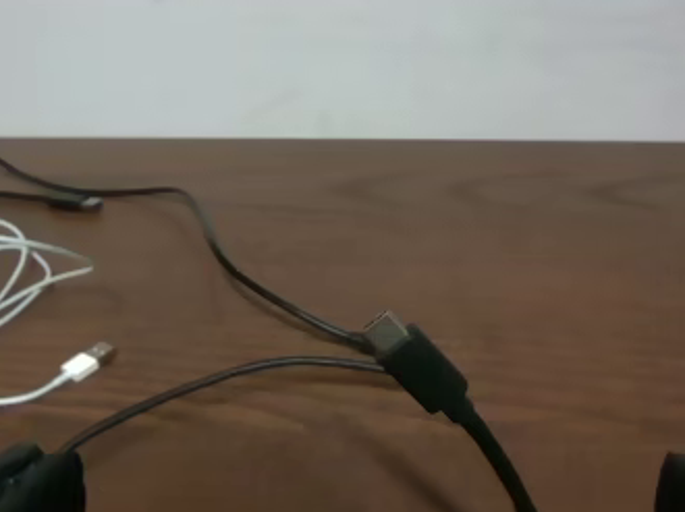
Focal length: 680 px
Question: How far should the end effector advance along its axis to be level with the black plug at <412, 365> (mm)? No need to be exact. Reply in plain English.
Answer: Estimated 53 millimetres.

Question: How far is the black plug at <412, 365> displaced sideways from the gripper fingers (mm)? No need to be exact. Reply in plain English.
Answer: Approximately 9 millimetres to the right.

